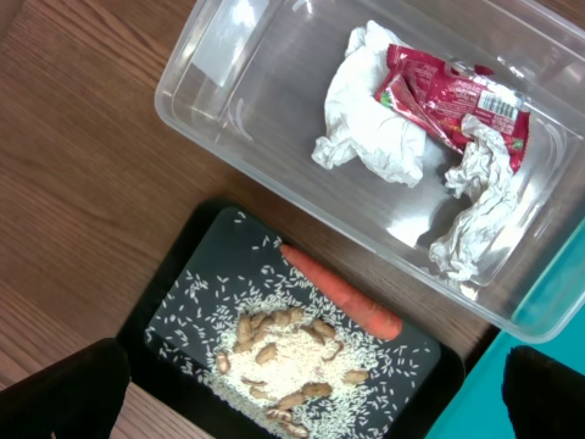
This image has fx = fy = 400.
Measured along the approach axis, the fingertips are short of the tub at (x=189, y=73) by 0.226 m.
The arm's lateral step to align the jaws with the tub at (x=189, y=73) is 0.090 m to the left.
In the eye-in-hand camera, the up/down gap between the gripper's aim and the tub at (x=189, y=73) is 0.043 m up.
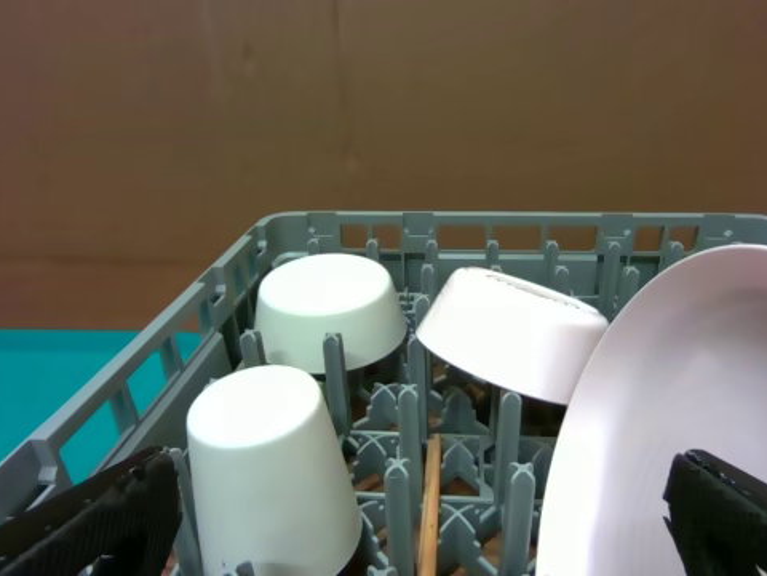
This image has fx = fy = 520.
Measured along the approach axis, the fingertips are short of the plate at (x=732, y=384) by 0.084 m.
The arm's lateral step to align the jaws with the plate at (x=732, y=384) is 0.111 m to the right.
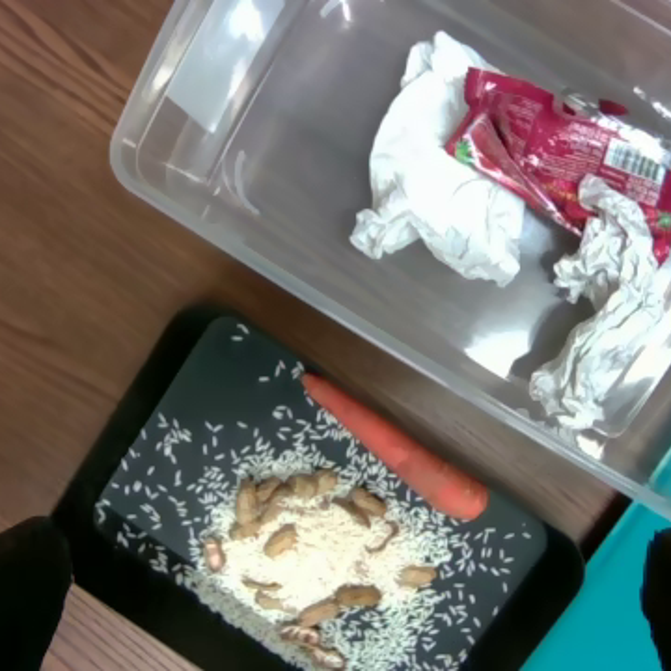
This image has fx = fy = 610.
Measured along the approach axis, the fingertips are short of the black tray at (x=163, y=403) by 0.249 m.
The arm's lateral step to align the jaws with the black tray at (x=163, y=403) is 0.121 m to the left.
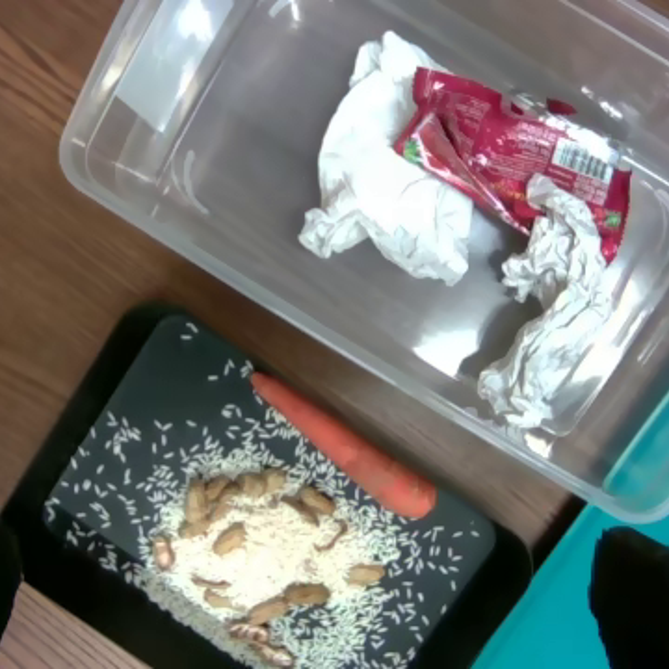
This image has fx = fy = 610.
Measured along the approach axis, the fingertips are short of the red wrapper at (x=517, y=151) by 0.253 m.
The arm's lateral step to align the jaws with the red wrapper at (x=517, y=151) is 0.110 m to the right.
